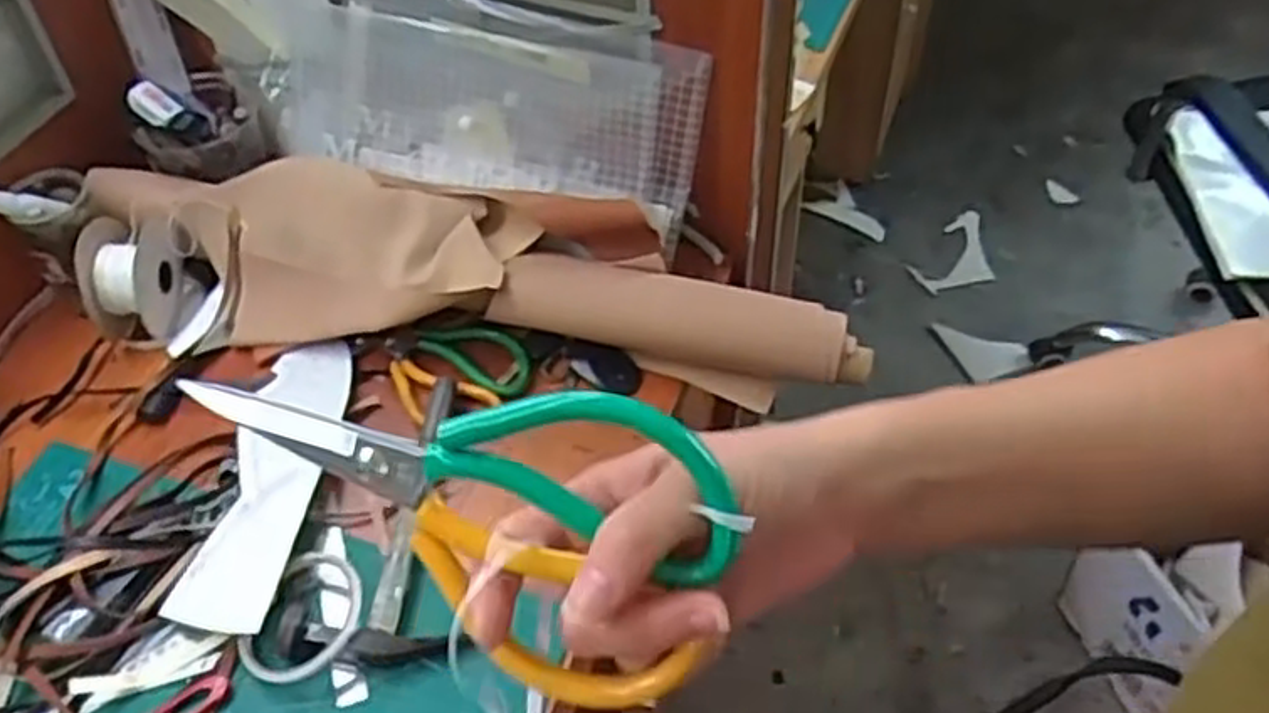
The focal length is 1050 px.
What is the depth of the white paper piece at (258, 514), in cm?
77.6
